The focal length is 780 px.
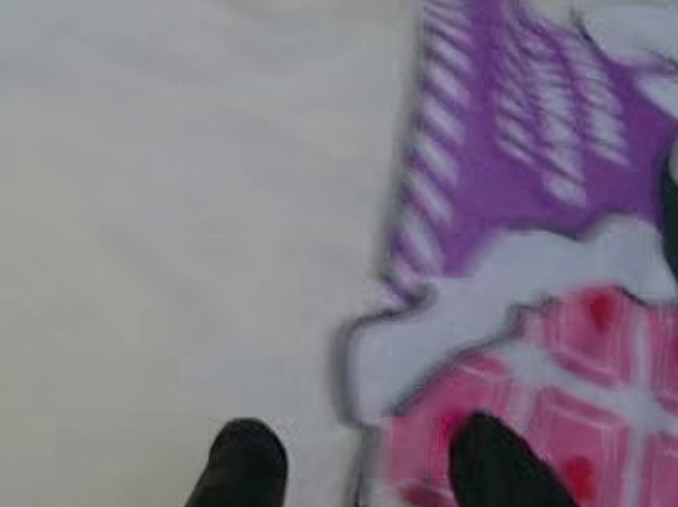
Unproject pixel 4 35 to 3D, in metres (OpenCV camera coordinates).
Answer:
(-0.075, -0.049, 0.178)

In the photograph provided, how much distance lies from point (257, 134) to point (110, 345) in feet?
0.22

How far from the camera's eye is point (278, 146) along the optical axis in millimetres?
182

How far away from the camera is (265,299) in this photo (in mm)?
153

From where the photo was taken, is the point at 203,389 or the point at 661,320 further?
the point at 661,320

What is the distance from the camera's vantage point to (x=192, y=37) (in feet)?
0.65

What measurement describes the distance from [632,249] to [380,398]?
0.08m

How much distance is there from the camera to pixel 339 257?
0.538 feet

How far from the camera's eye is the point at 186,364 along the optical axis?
14.0 centimetres

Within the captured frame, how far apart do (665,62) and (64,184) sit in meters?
0.18

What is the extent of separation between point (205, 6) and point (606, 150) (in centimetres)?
11.0

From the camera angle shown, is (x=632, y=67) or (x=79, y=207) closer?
(x=79, y=207)

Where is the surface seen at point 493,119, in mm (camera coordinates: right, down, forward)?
(39, -33, 200)

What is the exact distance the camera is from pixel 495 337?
0.533 ft

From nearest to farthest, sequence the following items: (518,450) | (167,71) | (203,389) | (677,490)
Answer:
(518,450) < (203,389) < (677,490) < (167,71)

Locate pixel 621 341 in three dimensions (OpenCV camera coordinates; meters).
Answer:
(0.062, 0.020, 0.174)

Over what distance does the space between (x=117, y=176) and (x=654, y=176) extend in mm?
136

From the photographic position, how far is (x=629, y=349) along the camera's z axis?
0.17m

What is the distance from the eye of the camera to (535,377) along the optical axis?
0.16m

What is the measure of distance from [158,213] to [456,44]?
0.10m

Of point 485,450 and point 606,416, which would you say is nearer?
point 485,450

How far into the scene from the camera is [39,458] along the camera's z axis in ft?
0.40

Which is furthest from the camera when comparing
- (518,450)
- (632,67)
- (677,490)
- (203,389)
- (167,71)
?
(632,67)
